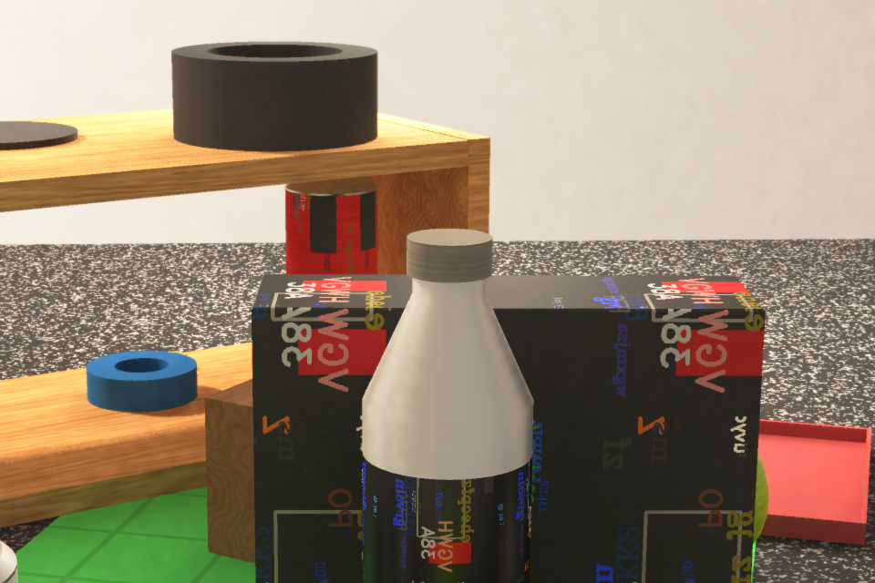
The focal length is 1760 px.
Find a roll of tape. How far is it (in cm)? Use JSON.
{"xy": [141, 381], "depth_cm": 101.1}
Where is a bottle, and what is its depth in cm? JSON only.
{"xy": [447, 430], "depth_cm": 59.8}
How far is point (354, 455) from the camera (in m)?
0.688
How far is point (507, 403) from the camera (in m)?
0.607
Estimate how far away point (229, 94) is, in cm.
93.5
